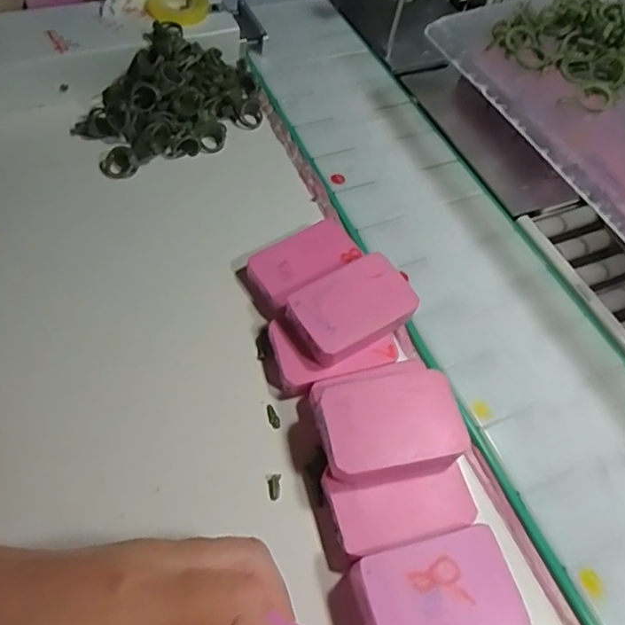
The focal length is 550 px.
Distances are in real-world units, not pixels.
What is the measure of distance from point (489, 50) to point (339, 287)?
0.20 metres

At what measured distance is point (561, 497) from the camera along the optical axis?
31.4cm

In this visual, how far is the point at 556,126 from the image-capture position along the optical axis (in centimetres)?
33.4

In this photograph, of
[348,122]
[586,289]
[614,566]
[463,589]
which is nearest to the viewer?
[463,589]

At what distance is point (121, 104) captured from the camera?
379 millimetres

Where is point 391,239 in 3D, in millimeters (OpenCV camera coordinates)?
(55, -53, 387)

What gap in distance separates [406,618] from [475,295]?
0.20 meters

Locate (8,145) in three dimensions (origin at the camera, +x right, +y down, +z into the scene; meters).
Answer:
(-0.243, -0.133, 0.408)

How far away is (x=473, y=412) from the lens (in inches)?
12.98

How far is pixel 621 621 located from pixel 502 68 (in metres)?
0.32

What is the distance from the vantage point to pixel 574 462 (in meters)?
0.33

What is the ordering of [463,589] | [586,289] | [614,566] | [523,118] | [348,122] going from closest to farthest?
1. [463,589]
2. [614,566]
3. [523,118]
4. [586,289]
5. [348,122]

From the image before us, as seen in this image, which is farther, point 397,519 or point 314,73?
point 314,73

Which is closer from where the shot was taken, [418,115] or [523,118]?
[523,118]

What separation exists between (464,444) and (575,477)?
7.8cm

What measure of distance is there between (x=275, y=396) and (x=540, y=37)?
301mm

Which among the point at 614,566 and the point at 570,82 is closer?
the point at 614,566

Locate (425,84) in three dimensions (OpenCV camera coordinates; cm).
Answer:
(10.9, -22.2, 51.5)

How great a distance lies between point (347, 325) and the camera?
0.32 meters

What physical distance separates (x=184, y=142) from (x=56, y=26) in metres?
0.14

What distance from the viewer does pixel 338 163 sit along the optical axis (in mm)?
419

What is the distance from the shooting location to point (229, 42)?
441 mm

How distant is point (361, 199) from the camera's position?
1.317 feet
